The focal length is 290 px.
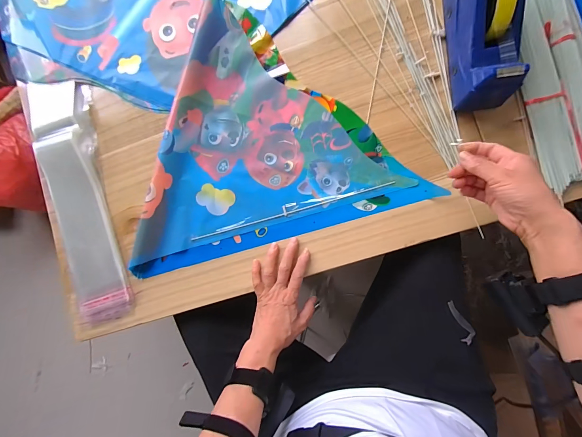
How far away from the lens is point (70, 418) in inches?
44.24

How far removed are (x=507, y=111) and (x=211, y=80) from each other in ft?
1.589

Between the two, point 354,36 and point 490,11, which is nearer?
point 490,11

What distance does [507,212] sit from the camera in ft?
1.094

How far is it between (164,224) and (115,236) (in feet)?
0.334

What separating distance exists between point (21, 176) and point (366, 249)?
1.086 m

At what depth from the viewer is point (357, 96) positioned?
19.25 inches

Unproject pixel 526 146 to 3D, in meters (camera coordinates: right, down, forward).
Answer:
(0.360, -0.109, 0.441)

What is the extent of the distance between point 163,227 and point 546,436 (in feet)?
3.186

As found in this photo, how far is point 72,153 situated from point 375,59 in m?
0.557

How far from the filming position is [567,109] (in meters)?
0.424

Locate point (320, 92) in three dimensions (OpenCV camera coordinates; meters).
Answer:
(0.051, -0.216, 0.501)

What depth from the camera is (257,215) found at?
1.689ft

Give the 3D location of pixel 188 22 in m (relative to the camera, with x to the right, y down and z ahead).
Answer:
(-0.181, -0.348, 0.528)

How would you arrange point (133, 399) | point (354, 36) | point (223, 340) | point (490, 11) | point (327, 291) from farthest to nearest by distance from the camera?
point (133, 399) → point (327, 291) → point (223, 340) → point (354, 36) → point (490, 11)

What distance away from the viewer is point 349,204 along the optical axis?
0.485 meters

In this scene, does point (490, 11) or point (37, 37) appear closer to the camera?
point (490, 11)

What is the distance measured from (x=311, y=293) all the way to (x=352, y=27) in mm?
758

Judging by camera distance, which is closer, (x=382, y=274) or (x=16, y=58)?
(x=382, y=274)

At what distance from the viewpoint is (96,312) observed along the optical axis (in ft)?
1.805

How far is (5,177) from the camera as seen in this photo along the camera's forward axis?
911 mm

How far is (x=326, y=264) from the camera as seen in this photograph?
1.627 ft

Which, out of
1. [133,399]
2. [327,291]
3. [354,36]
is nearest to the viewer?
[354,36]
